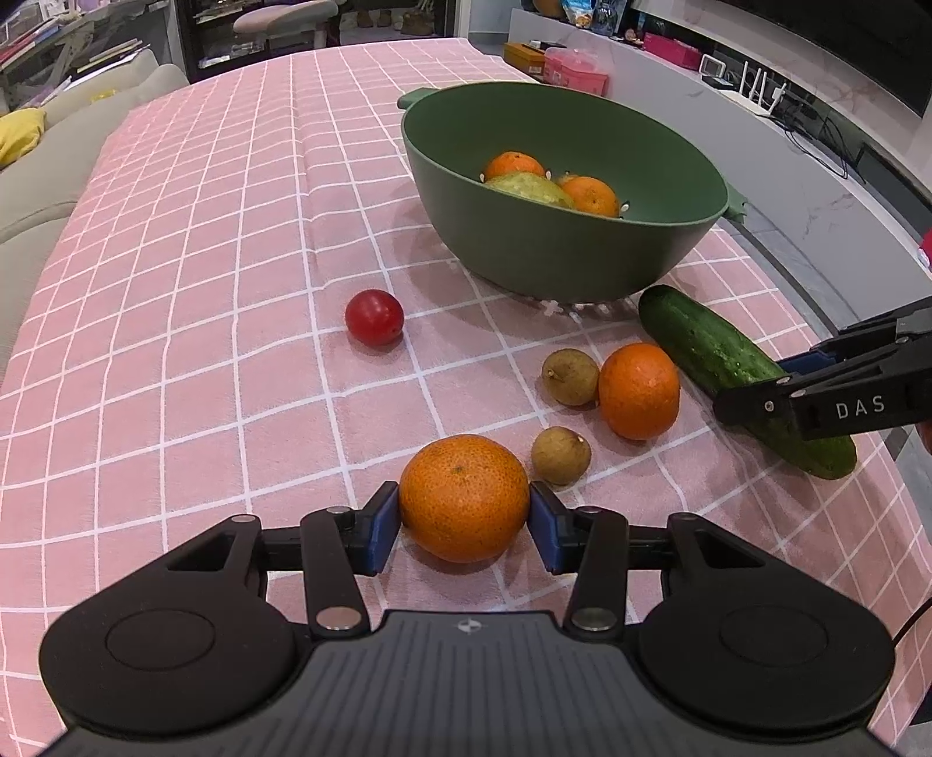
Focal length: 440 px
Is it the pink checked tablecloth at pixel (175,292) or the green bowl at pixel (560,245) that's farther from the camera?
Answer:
The pink checked tablecloth
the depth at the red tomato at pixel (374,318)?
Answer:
20 cm
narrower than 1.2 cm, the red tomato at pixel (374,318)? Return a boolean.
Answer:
False
